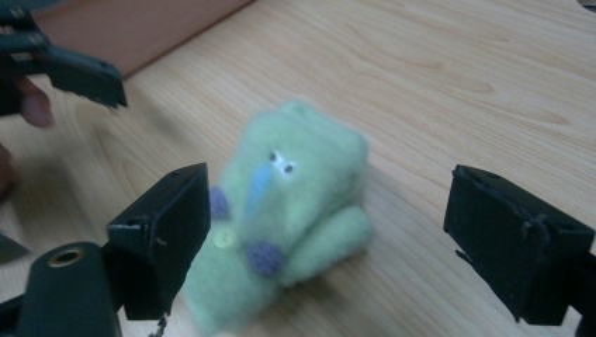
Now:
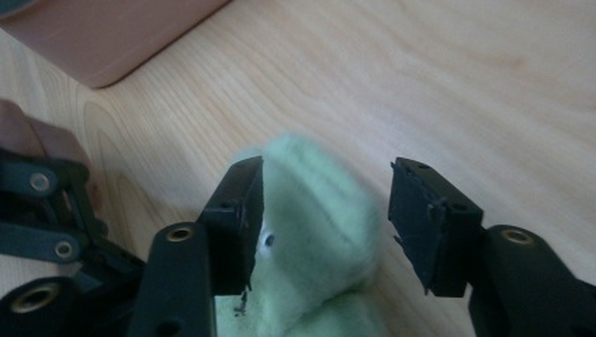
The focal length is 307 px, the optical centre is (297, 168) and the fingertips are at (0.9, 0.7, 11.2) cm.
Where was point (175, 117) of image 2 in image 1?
[174, 112]
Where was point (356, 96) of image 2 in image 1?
[330, 90]
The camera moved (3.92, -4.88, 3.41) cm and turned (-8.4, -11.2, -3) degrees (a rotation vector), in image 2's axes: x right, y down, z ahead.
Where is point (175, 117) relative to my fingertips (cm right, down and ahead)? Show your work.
Same point in image 1: (174, 112)
Lens distortion: small
Without the rotation = (174, 112) rotated by (8.4, 11.2, 3) degrees = (240, 64)
Parallax in x = 240 - 175 = 65 px
Pixels from centre = 240 - 297 = -57 px
Depth = (focal length * move right - pixels from centre * move ahead) / parallax = (307 * 3.92 - (-57) * 3.41) / 65 = (1203.44 - (-194.37)) / 65 = 1397.81 / 65 = 21.5 cm
Right of the camera = (x - centre x) * depth / focal length = (175 - 297) * 21.5 / 307 = -8.5 cm
Down from the camera = (y - centre y) * depth / focal length = (117 - 168) * 21.5 / 307 = -3.6 cm
Offset = (right, down, depth) - fingertips = (-8.5, -3.6, 21.5) - (0.9, 0.7, 11.2) = (-9.4, -4.3, 10.3) cm
Between the fingers? no
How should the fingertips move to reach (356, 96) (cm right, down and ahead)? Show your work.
Same point in image 1: (330, 90)
Lens distortion: small
Without the rotation = (330, 90) rotated by (8.4, 11.2, 3) degrees = (402, 39)
Parallax in y = 39 - 96 = -57 px
Pixels from centre = 39 - 168 = -129 px
Depth = (focal length * move down - pixels from centre * move ahead) / parallax = (307 * (-4.88) - (-129) * 3.41) / (-57) = (-1498.16 - (-439.89)) / (-57) = -1058.27 / (-57) = 18.6 cm
Right of the camera = (x - centre x) * depth / focal length = (356 - 297) * 18.6 / 307 = 3.6 cm
Down from the camera = (y - centre y) * depth / focal length = (96 - 168) * 18.6 / 307 = -4.4 cm
Offset = (right, down, depth) - fingertips = (3.6, -4.4, 18.6) - (0.9, 0.7, 11.2) = (2.7, -5.1, 7.4) cm
Between the fingers? no
